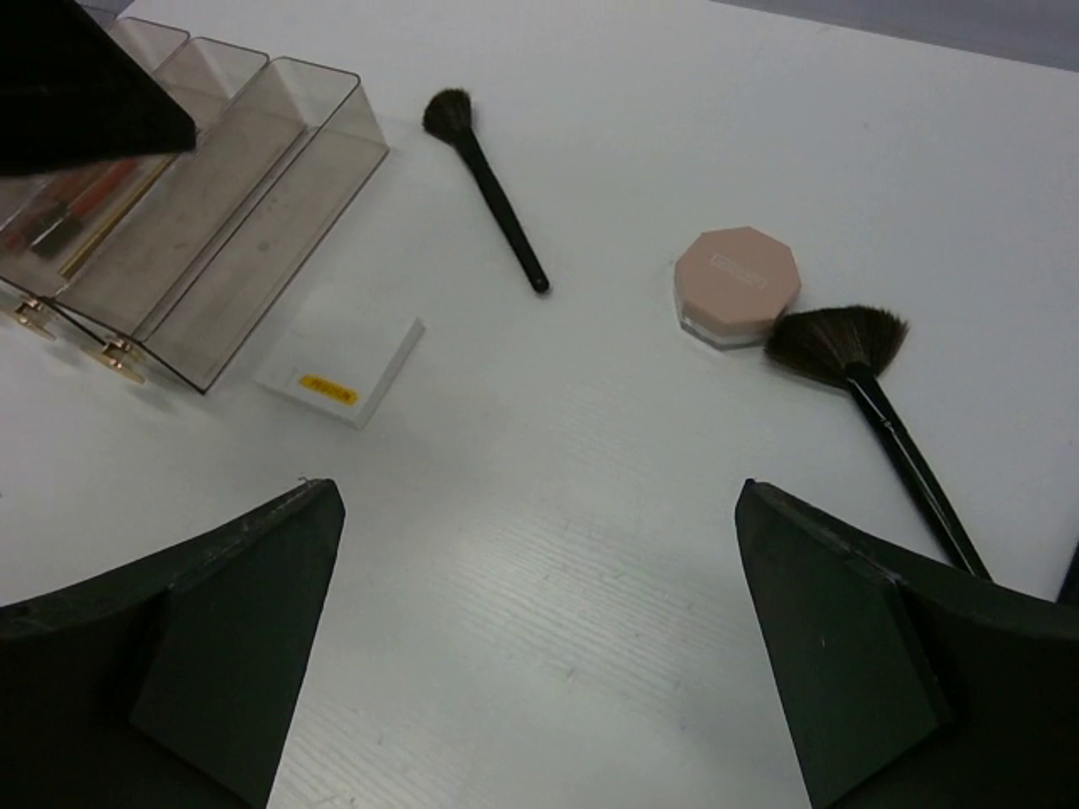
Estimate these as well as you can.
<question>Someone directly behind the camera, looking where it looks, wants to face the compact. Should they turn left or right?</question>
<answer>right</answer>
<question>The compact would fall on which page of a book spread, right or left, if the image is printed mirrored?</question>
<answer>left</answer>
